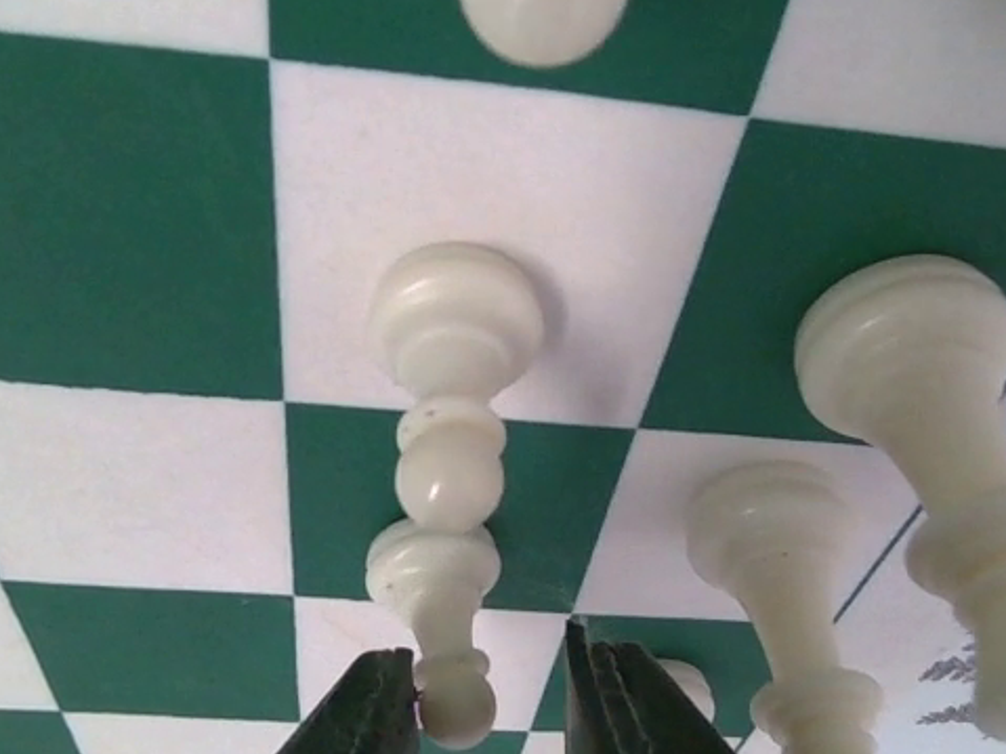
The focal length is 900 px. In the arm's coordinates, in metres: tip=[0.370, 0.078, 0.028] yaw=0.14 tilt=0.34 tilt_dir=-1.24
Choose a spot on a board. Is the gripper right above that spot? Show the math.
Board: at (45, 124)
Going straight down, the gripper lands at: (507, 671)
Error right in the picture ≈ -0.033 m
Error up in the picture ≈ 0.058 m
Picture right, in the arm's axes = (cos(yaw), sin(yaw)) = (cos(0.14), sin(0.14)) = (0.990, 0.140)
Picture up, in the arm's axes = (-sin(yaw), cos(yaw)) = (-0.140, 0.990)
Move = error right × picture right + error up × picture up = -0.033 × (0.990, 0.140) + 0.058 × (-0.140, 0.990) = (-0.041, 0.053) m
Goal = tip + move = (0.370, 0.078) + (-0.041, 0.053) = (0.329, 0.131) m
Length of the move = √((-0.041)² + 0.053²) = 0.067 m
Lined up (within 0.02 m)? 0.067 ≥ 0.02, so no
